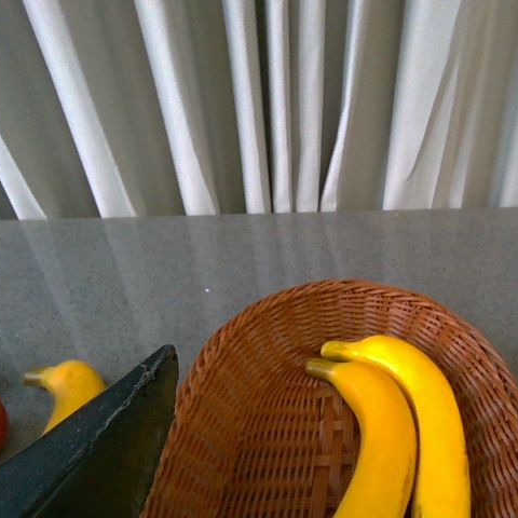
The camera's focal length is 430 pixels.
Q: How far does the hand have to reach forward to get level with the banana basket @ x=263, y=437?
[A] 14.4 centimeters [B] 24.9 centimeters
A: A
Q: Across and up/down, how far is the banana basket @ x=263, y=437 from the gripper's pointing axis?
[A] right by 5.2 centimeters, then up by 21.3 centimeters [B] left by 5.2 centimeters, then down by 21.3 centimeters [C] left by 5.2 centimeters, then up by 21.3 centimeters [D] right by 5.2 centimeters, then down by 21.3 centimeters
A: B
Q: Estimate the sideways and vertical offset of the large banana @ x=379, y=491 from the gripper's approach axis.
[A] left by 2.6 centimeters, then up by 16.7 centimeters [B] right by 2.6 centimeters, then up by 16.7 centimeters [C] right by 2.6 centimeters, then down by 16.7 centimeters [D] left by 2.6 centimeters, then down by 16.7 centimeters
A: C
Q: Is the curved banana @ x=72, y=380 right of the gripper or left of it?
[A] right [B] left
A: B
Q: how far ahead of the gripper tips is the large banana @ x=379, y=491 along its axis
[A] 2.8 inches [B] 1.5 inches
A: A
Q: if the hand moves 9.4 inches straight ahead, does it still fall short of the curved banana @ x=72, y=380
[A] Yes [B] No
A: B
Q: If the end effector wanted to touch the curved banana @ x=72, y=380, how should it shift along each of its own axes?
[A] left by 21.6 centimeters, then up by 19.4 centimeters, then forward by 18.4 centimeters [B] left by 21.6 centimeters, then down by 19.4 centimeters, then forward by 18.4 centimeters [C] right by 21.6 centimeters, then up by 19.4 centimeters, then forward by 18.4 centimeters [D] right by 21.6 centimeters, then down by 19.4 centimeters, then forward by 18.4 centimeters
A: B
